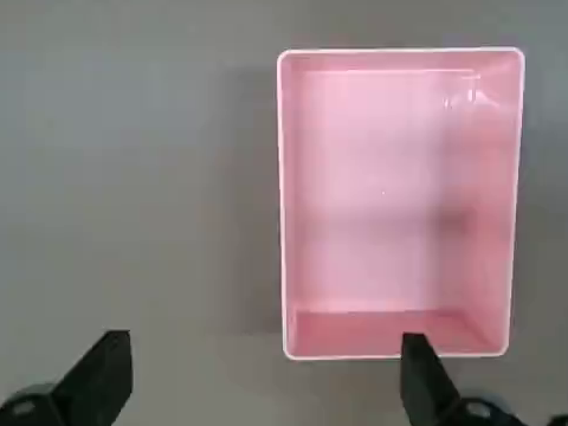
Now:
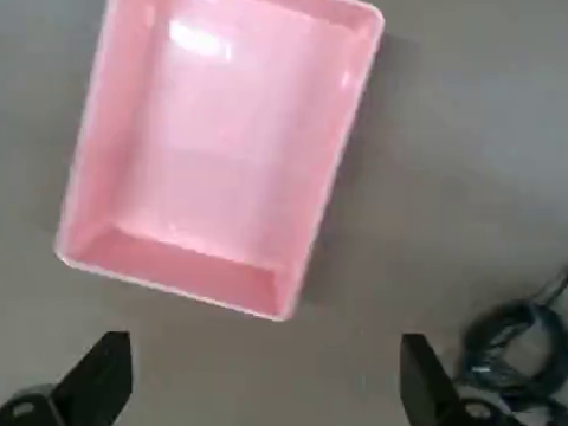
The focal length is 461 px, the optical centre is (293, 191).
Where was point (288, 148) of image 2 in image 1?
[446, 191]
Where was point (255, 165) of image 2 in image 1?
[419, 215]
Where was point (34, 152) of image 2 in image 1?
[219, 264]
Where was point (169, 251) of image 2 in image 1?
[368, 317]
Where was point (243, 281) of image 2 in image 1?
[446, 325]
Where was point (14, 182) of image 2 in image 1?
[208, 297]
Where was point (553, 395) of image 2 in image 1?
out of view
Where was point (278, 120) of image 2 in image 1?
[430, 168]
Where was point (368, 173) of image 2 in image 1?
[525, 190]
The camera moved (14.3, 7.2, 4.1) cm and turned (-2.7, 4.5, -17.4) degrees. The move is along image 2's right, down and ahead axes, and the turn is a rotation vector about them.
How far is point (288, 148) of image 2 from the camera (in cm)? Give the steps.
In image 1: (446, 191)
Lens distortion: small
With the camera's turn undone = (446, 191) rotated by (2.7, -4.5, 17.4) degrees = (404, 209)
Disparity in x = 404 − 288 = 116 px
Pixels from centre = 404 − 293 = 111 px
Depth = (focal length × move right − pixels from centre × move ahead) ÷ disparity = (461 × 14.3 − 111 × 4.1) ÷ 116 = (6592.3 − 455.1) ÷ 116 = 6137.2 ÷ 116 = 52.9 cm
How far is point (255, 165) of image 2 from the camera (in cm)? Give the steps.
In image 1: (419, 215)
Lens distortion: small
With the camera's turn undone = (419, 215) rotated by (2.7, -4.5, 17.4) degrees = (372, 224)
Disparity in x = 372 − 255 = 117 px
Pixels from centre = 372 − 293 = 79 px
Depth = (focal length × move right − pixels from centre × move ahead) ÷ disparity = (461 × 14.3 − 79 × 4.1) ÷ 117 = (6592.3 − 323.9) ÷ 117 = 6268.4 ÷ 117 = 53.6 cm
